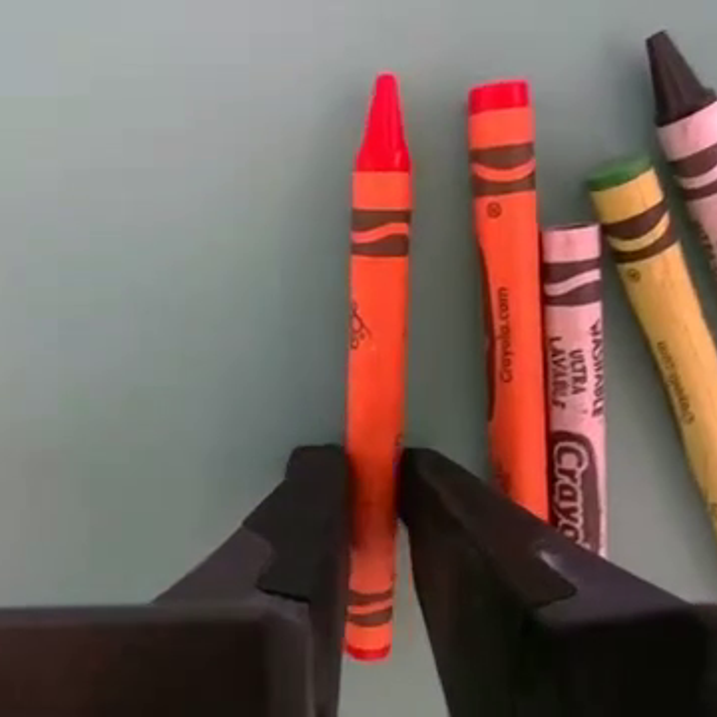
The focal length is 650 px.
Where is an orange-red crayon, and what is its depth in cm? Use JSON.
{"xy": [377, 259], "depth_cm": 8.6}
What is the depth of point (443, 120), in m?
0.090
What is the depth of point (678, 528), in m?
0.105
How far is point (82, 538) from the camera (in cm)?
10.5
